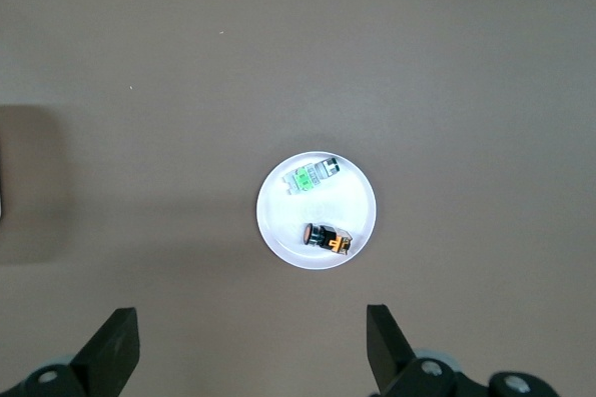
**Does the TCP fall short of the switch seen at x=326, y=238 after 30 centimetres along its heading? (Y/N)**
Y

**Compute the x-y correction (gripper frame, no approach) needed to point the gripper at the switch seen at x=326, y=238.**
The gripper should go 8.8 centimetres to the right and 8.8 centimetres down.

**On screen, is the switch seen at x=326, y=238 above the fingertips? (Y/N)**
Y.

